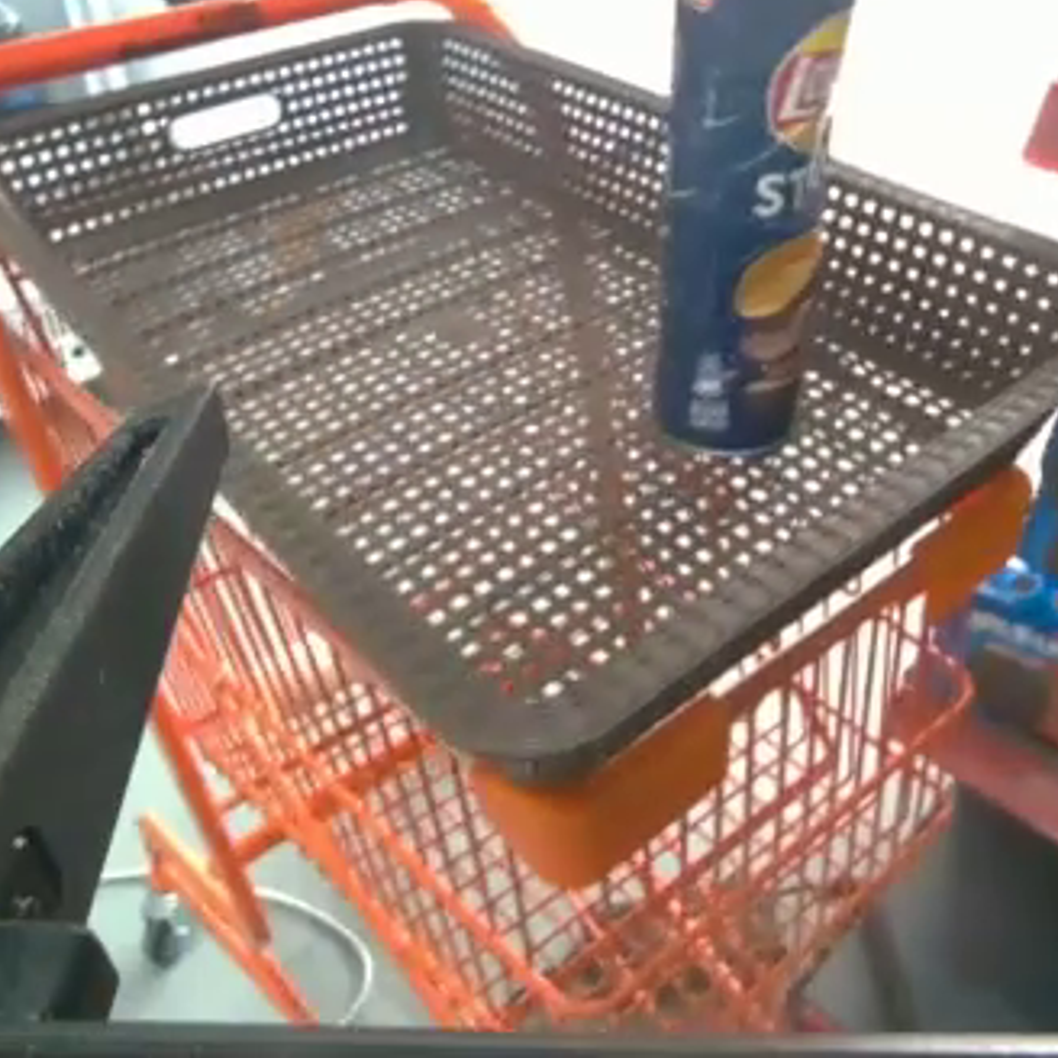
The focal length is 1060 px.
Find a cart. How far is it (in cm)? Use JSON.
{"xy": [611, 817], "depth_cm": 35.0}
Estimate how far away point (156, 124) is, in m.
0.642
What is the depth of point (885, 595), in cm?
40.9
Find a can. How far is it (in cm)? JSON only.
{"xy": [762, 14], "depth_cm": 34.3}
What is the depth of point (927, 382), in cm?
50.9
